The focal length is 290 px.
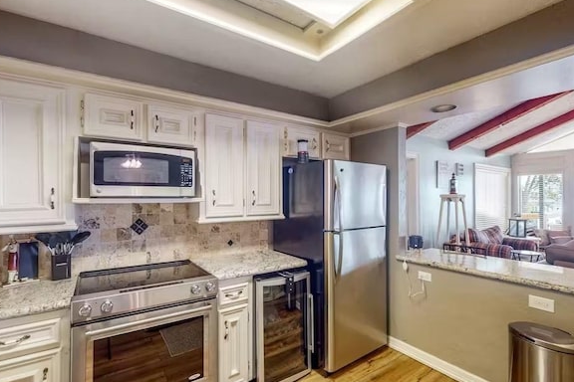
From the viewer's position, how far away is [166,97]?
2099 mm

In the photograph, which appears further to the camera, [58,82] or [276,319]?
[276,319]

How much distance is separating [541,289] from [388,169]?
4.87ft

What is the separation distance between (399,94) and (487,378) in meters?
2.29

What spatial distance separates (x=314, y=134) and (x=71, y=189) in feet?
6.75

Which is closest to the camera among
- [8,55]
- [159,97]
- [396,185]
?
[8,55]

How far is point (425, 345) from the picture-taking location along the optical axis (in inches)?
101

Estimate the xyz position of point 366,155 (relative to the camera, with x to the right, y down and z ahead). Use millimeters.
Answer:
(854, -379, 3096)

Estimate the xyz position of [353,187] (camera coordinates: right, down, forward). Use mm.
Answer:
(573, -29, 2478)

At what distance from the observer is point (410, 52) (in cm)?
205

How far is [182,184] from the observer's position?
212 cm

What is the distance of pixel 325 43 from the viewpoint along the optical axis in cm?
212

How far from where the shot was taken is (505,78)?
5.74 feet

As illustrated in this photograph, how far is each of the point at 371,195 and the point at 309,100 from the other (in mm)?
1108

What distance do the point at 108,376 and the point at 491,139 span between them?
6.72 meters

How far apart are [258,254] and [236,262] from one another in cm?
37

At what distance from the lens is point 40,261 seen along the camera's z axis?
6.39 feet

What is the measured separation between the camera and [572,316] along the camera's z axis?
5.76ft

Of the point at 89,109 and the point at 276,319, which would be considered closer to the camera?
the point at 89,109

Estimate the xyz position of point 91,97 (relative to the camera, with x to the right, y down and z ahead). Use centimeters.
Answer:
(-127, -60, 188)

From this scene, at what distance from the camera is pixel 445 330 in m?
2.41

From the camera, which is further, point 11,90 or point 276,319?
point 276,319

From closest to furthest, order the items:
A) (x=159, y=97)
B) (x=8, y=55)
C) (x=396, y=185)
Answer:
(x=8, y=55), (x=159, y=97), (x=396, y=185)
